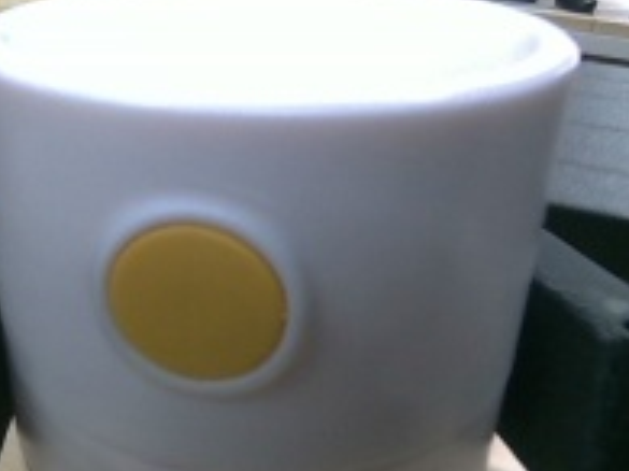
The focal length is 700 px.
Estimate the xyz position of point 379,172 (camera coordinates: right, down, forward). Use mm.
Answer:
(5, -5, 55)

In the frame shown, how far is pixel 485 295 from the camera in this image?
2.69 inches

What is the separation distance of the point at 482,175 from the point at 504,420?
0.045 m

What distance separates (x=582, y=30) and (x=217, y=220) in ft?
5.000

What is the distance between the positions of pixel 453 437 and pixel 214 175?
3.9cm

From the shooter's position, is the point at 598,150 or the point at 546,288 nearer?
the point at 546,288

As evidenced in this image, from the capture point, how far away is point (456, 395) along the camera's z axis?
0.072 meters

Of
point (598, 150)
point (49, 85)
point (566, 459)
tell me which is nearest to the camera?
point (49, 85)

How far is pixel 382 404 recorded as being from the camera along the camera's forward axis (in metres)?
0.066

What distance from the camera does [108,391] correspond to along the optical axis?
2.51 inches

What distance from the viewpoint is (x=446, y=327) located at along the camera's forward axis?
6.6cm

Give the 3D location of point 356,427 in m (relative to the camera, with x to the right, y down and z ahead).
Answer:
(0.003, 0.017, 0.066)

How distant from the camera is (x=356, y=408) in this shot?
0.065 m

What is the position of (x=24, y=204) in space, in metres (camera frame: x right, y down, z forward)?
(-0.026, -0.003, 0.059)

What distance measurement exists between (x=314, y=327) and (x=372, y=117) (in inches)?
0.71

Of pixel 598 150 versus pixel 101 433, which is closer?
pixel 101 433

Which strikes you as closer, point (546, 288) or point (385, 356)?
point (385, 356)

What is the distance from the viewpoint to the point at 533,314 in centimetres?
8.6

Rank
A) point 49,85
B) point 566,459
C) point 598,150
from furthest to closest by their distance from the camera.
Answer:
point 598,150
point 566,459
point 49,85

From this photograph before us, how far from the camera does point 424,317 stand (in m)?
0.064

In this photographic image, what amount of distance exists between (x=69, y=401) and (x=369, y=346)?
3.0cm

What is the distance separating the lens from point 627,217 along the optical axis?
17.2 cm

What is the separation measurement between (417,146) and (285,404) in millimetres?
25
